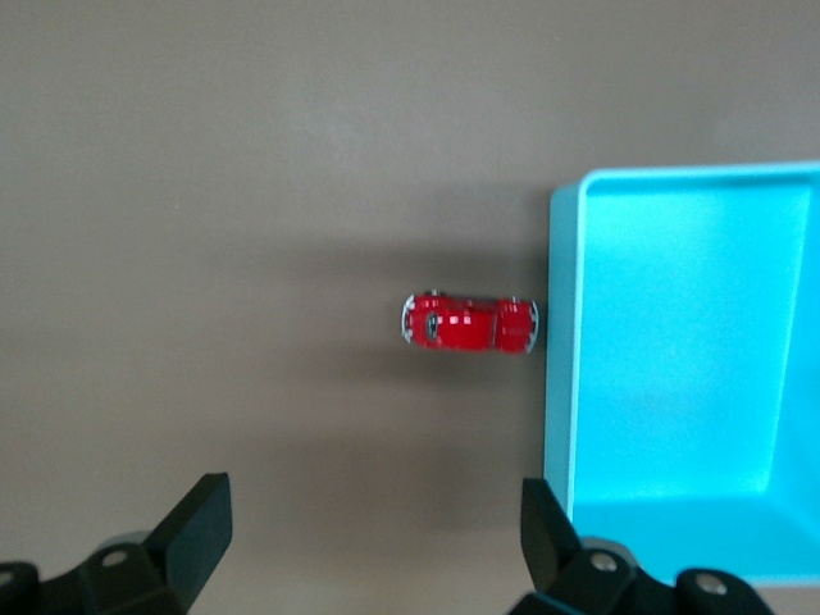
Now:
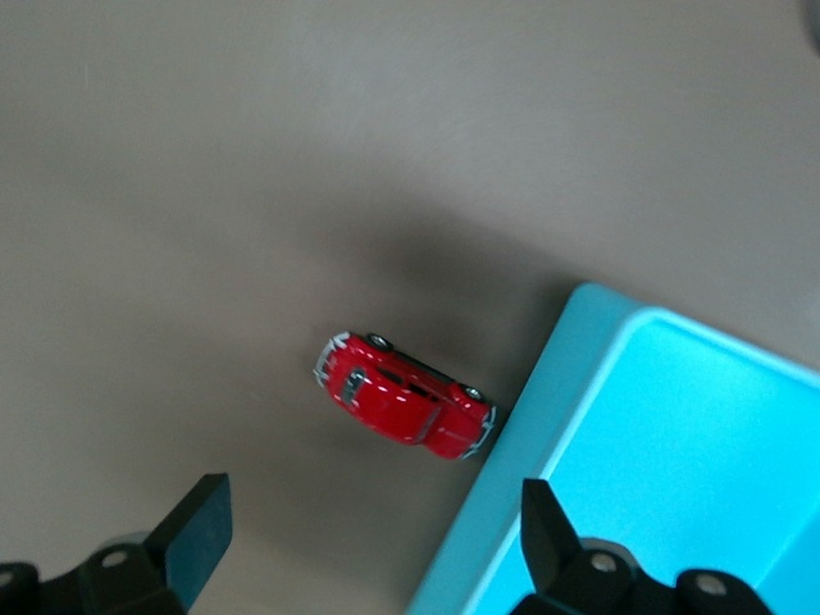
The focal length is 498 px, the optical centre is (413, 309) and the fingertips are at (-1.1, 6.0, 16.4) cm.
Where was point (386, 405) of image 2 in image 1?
[460, 331]
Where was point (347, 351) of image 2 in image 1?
[418, 308]
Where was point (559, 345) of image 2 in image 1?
[555, 241]
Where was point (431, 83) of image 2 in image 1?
[394, 108]
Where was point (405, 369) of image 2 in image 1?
[462, 302]
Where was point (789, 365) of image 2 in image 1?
[717, 169]
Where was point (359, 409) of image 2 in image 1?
[443, 342]
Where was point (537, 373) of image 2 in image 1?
[551, 269]
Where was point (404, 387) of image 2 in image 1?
[466, 314]
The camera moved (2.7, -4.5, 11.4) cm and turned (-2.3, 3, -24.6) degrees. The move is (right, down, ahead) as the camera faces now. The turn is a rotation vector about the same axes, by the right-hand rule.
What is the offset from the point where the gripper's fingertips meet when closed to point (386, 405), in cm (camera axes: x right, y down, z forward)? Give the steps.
Same point in image 1: (460, 331)
Lens distortion: small
With the camera's turn undone = (460, 331) rotated by (2.3, -3, 24.6) degrees = (425, 324)
Parallax in y = 324 - 405 = -81 px
Pixels from centre = 324 - 309 = 15 px
Depth = (focal length · move down - pixels from centre · move ahead) / parallax = (498 · (-4.5) - 15 · 11.4) / (-81) = (-2241 - 171) / (-81) = -2412 / (-81) = 29.8 cm
Right of the camera = (x - centre x) · depth / focal length = (386 - 413) · 29.8 / 498 = -1.6 cm
Down from the camera = (y - centre y) · depth / focal length = (405 - 309) · 29.8 / 498 = 5.7 cm
Offset = (right, down, depth) - fingertips = (-1.6, 5.7, 29.8) - (-1.1, 6.0, 16.4) = (-0.5, -0.3, 13.4) cm
Is that point where the fingertips would close? no
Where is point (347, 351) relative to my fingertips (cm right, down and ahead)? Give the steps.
Same point in image 1: (418, 308)
Lens distortion: small
With the camera's turn undone = (418, 308) rotated by (2.3, -3, 24.6) degrees = (397, 285)
Parallax in y = 285 - 351 = -66 px
Pixels from centre = 285 - 309 = -24 px
Depth = (focal length · move down - pixels from centre · move ahead) / parallax = (498 · (-4.5) - (-24) · 11.4) / (-66) = (-2241 - (-273.6)) / (-66) = -1967.4 / (-66) = 29.8 cm
Right of the camera = (x - centre x) · depth / focal length = (347 - 413) · 29.8 / 498 = -3.9 cm
Down from the camera = (y - centre y) · depth / focal length = (351 - 309) · 29.8 / 498 = 2.5 cm
Offset = (right, down, depth) - fingertips = (-3.9, 2.5, 29.8) - (-1.1, 6.0, 16.4) = (-2.8, -3.5, 13.4) cm
Is that point where the fingertips would close? no
